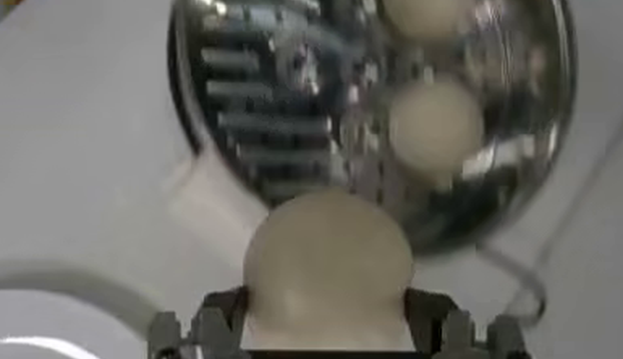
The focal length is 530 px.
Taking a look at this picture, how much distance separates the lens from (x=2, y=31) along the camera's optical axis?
0.473m

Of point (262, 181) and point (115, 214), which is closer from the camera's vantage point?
point (262, 181)

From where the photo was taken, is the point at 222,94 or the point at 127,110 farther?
the point at 127,110

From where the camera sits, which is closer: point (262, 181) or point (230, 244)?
point (230, 244)

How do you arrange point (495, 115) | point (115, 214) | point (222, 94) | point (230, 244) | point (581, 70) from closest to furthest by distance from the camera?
point (230, 244), point (222, 94), point (495, 115), point (115, 214), point (581, 70)

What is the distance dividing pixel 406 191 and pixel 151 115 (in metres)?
0.255

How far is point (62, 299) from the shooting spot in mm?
450

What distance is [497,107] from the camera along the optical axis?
0.443 m

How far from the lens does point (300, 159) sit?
39.7cm

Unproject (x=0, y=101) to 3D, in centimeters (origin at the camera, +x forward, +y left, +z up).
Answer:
(46.7, 27.9, 7.0)

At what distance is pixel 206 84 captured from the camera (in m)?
0.378

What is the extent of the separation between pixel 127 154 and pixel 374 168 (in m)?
0.239

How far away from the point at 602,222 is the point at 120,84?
0.547 m

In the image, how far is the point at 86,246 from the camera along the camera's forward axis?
481 millimetres

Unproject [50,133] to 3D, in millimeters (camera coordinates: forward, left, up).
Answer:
(478, 239, 42)

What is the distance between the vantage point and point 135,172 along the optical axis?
1.633ft

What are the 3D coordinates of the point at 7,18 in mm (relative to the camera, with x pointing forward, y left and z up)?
(475, 279, 147)

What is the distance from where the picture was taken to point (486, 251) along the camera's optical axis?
615 millimetres

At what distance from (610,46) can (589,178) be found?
17.9cm

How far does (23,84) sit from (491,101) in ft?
1.361

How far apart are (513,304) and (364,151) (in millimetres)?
326

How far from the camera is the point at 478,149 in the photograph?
1.341 feet

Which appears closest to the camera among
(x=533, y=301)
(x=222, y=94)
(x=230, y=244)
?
(x=230, y=244)
